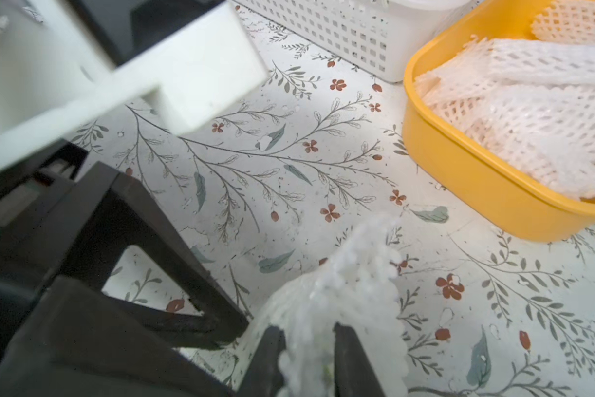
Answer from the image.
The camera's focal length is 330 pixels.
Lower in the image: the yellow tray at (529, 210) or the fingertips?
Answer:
the fingertips
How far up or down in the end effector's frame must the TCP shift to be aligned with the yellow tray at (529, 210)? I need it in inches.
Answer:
1.1 down
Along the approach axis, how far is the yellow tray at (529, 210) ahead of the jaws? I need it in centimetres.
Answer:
10.6
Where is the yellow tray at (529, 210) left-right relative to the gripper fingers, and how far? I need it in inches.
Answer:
5.3 to the right
